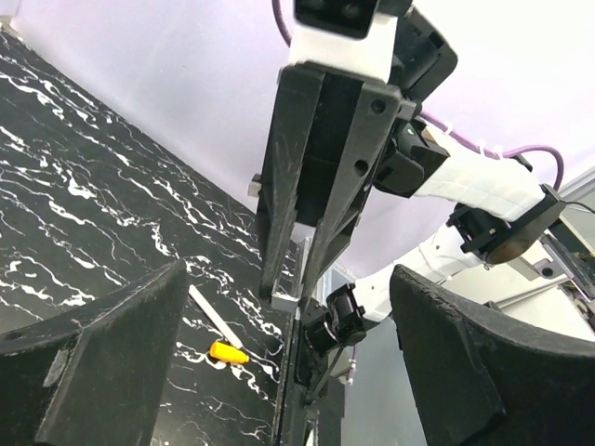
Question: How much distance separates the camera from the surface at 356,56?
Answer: approx. 202 millimeters

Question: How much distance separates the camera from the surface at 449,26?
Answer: approx. 621 millimeters

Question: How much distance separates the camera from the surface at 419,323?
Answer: approx. 112 millimeters

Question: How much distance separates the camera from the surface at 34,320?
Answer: approx. 402 millimeters

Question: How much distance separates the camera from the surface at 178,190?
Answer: approx. 704 millimeters

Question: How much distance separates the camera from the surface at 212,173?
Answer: approx. 815 millimeters

